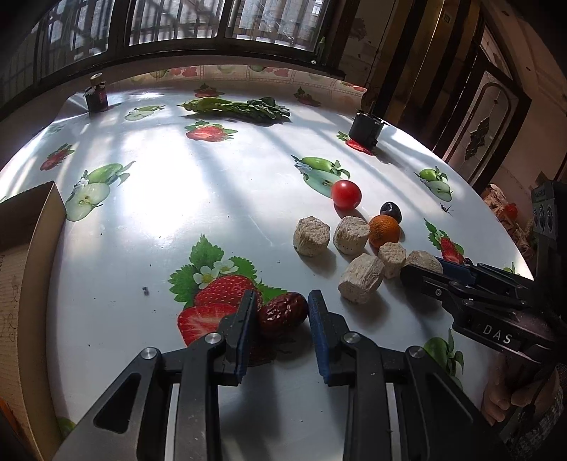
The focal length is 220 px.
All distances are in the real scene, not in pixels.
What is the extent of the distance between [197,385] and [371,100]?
1547mm

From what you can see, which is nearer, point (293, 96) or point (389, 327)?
point (389, 327)

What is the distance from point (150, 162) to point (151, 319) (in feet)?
0.553

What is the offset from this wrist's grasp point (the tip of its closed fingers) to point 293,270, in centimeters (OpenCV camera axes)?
(0.8, -1.3, 1.5)

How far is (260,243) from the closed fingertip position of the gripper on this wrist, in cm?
4.2

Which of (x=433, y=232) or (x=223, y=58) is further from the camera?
(x=223, y=58)

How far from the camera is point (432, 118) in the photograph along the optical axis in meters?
1.012

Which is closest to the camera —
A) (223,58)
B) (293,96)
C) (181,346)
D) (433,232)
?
(181,346)

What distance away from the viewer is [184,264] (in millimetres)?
129

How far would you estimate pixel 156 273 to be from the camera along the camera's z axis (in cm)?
11.9

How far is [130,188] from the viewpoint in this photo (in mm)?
161

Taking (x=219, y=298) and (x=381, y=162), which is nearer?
(x=219, y=298)

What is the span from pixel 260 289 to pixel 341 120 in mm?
458

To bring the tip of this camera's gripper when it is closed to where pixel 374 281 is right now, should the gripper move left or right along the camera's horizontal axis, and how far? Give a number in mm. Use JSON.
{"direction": "right", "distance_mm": 58}

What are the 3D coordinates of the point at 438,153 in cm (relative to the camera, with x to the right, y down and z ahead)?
(172.4, -93.9, 181.1)

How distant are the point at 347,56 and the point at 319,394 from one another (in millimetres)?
1467

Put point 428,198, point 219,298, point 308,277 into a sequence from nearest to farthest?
1. point 219,298
2. point 308,277
3. point 428,198

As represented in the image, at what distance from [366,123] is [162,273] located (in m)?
0.381

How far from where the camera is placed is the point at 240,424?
7.6cm

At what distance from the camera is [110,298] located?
0.099 meters

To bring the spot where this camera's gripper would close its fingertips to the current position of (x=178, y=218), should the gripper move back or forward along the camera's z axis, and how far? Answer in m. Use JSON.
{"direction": "forward", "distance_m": 0.021}

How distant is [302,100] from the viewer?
1.569 feet

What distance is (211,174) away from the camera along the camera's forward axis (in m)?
0.195

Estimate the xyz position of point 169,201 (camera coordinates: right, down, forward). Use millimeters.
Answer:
(-93, -30, 160)

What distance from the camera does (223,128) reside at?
0.906ft

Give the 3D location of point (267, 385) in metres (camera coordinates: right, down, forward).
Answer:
(-0.008, 0.076, 0.094)

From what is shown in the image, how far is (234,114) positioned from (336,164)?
0.193m
